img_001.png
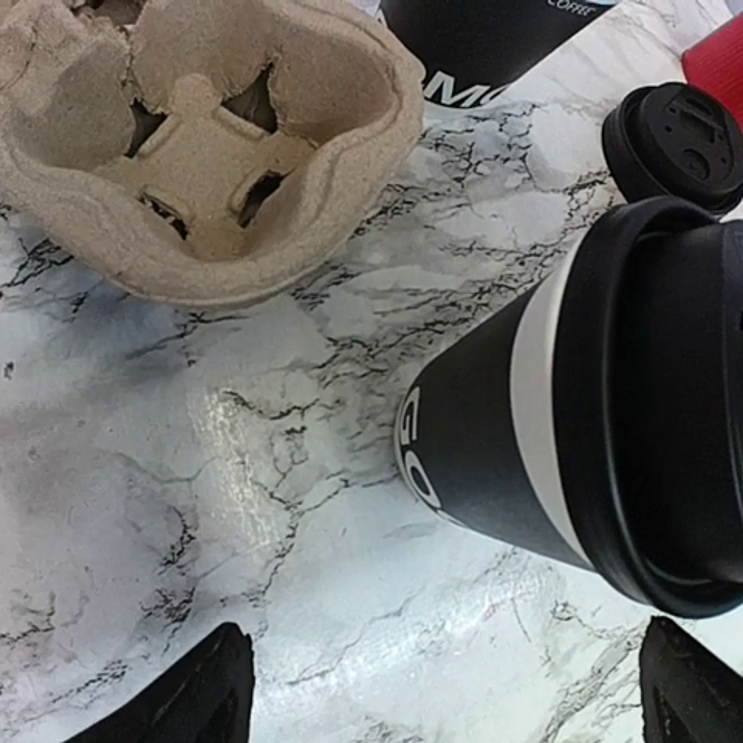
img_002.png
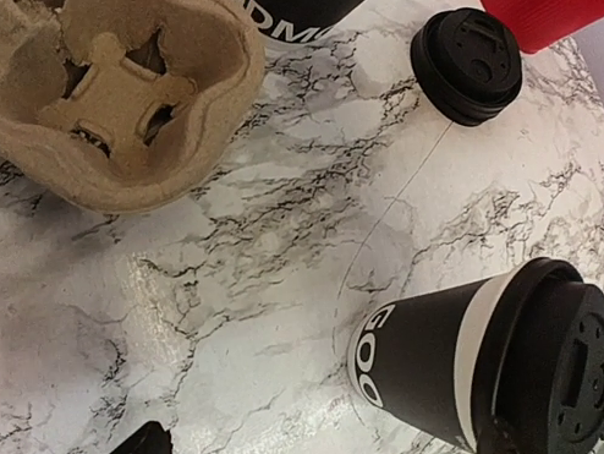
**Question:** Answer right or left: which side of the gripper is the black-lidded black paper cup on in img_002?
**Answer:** right

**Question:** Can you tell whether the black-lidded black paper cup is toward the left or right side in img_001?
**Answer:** right

